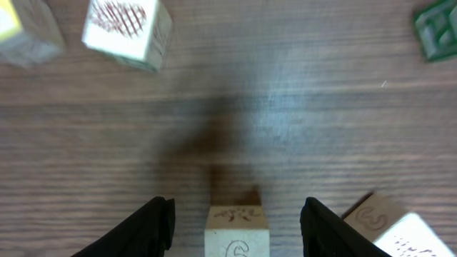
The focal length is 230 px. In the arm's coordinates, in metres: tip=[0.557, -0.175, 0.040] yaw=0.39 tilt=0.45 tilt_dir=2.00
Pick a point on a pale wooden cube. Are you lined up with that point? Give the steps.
Pale wooden cube: at (237, 230)
Spot straight below the gripper: (228, 185)
Error right in the picture ≈ 0.005 m
Error up in the picture ≈ -0.013 m
Picture right, in the arm's axes = (cos(yaw), sin(yaw)) = (cos(0.39), sin(0.39)) = (0.925, 0.380)
Picture up, in the arm's axes = (-sin(yaw), cos(yaw)) = (-0.380, 0.925)
Move = error right * picture right + error up * picture up = 0.005 * (0.925, 0.380) + (-0.013) * (-0.380, 0.925) = (0.010, -0.010) m
Goal = tip + move = (0.557, -0.175) + (0.010, -0.010) = (0.567, -0.185) m
Length of the move = sqrt(0.010^2 + (-0.010)^2) = 0.014 m
Lined up (within 0.02 m)? 0.014 < 0.02, so yes
